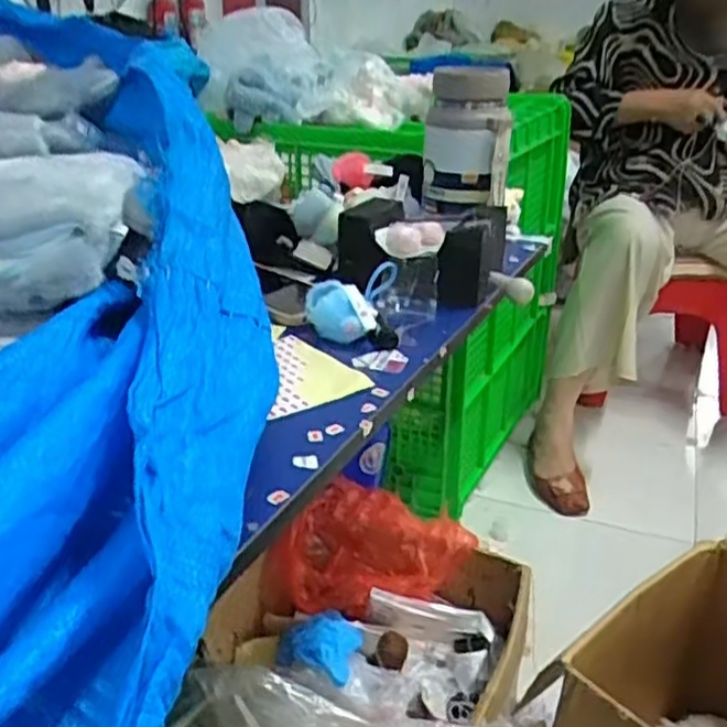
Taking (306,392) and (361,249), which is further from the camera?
(361,249)

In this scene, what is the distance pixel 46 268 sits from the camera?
0.424m

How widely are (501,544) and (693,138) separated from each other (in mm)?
900

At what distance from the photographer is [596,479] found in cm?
139.7

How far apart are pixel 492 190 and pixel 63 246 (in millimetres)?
502

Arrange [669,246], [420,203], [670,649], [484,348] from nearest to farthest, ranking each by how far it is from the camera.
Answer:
[670,649], [420,203], [484,348], [669,246]

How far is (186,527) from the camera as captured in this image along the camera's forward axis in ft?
1.033

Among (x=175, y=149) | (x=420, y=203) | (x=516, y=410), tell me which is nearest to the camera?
(x=175, y=149)

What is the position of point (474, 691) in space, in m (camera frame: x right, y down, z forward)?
(0.118, 0.350, 0.815)

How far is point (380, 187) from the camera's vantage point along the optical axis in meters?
0.857

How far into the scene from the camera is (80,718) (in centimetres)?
30.4

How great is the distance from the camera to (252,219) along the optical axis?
0.803 meters

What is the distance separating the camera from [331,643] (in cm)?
78.0

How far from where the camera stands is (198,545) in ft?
1.042

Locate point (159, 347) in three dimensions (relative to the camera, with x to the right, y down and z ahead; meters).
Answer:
(-0.104, -0.008, 0.389)

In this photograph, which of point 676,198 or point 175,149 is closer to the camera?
point 175,149

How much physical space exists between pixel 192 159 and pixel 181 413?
235 mm

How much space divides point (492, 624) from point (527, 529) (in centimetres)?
47.1

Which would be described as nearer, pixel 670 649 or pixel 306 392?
pixel 306 392

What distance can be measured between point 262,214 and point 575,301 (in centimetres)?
72.5

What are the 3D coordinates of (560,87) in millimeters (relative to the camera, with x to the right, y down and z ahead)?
(380, -533, 1476)

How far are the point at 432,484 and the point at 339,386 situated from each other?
694 mm

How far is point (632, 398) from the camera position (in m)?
1.694
